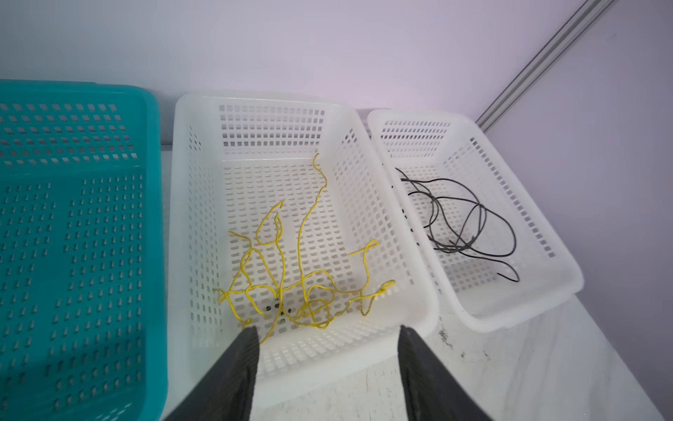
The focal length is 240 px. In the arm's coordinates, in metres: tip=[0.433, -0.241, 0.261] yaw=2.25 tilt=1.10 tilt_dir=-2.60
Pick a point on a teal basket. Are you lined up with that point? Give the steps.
Teal basket: at (73, 219)
Going straight down, the gripper lands at: (285, 368)
Gap right in the picture ≈ -0.271 m
Gap up in the picture ≈ 0.152 m
Picture right, in the arm's axes = (cos(yaw), sin(yaw)) = (cos(2.25), sin(2.25)) = (-0.628, 0.778)
Picture up, in the arm's axes = (-sin(yaw), cos(yaw)) = (-0.778, -0.628)
Move = gap right × picture right + gap up × picture up = -0.271 × (-0.628, 0.778) + 0.152 × (-0.778, -0.628) = (0.052, -0.306) m
Target = tip + move = (0.433, -0.241) + (0.052, -0.306) = (0.485, -0.547) m
Distance to move = √(0.052² + (-0.306)²) = 0.310 m
Lined up (within 0.02 m)? 0.310 ≥ 0.02, so no
